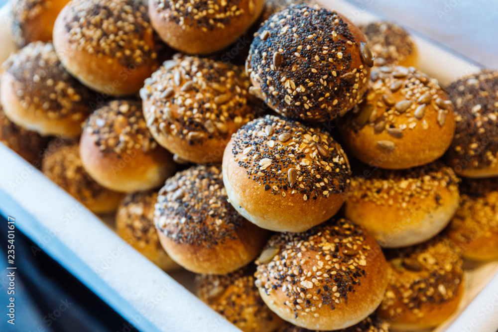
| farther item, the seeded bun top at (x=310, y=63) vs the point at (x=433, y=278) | point at (x=433, y=278) |
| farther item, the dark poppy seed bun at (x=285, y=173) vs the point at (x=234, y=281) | point at (x=234, y=281) |
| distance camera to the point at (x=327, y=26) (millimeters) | 308 |
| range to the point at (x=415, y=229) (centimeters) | 34 |
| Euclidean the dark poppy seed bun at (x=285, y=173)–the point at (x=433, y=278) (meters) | 0.13 |
